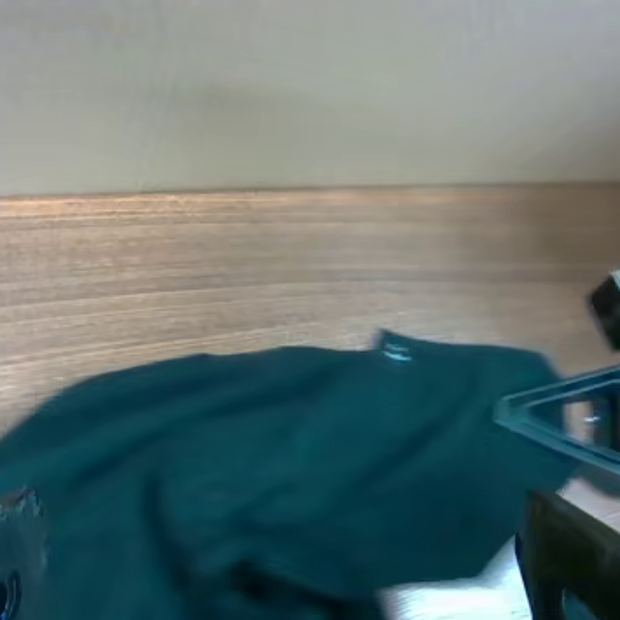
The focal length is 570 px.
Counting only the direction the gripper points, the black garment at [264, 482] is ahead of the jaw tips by 241 millimeters.
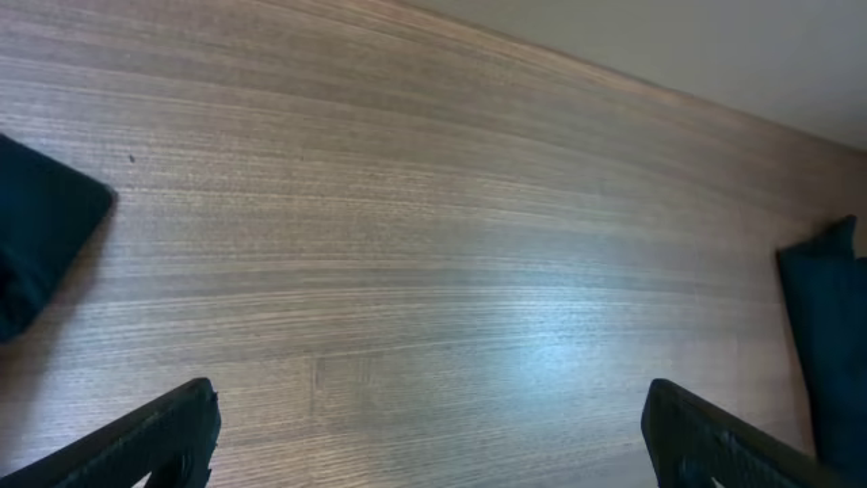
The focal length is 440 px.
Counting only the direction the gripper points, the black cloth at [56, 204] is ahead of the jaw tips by 147 millimeters.
